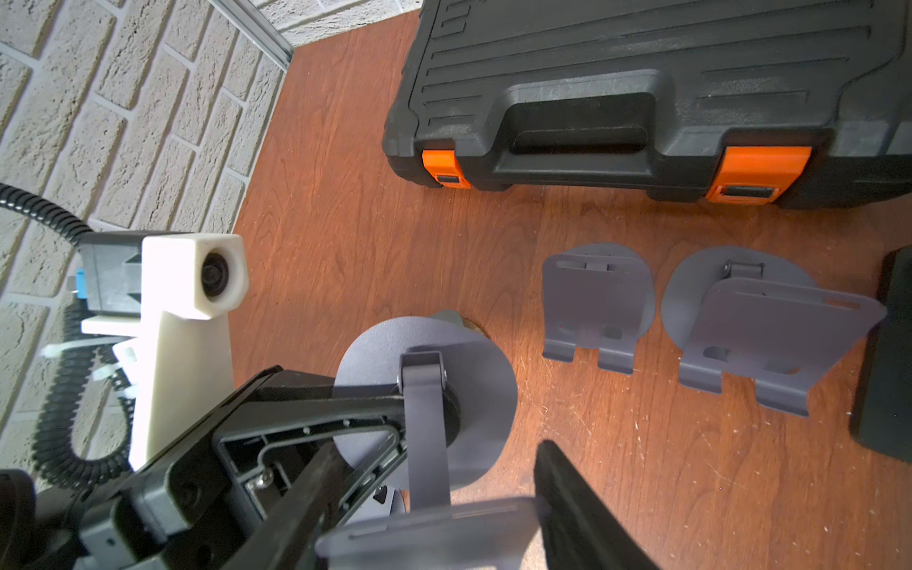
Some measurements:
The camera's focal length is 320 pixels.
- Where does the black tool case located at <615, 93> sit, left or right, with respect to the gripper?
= right
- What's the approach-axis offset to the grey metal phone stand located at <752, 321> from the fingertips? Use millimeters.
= 78
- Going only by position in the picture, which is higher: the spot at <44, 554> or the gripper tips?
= the gripper tips
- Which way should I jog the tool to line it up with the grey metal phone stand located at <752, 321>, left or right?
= right
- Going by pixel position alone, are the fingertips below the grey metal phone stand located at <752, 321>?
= yes
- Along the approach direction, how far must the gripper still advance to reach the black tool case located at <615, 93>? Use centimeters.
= 18.5
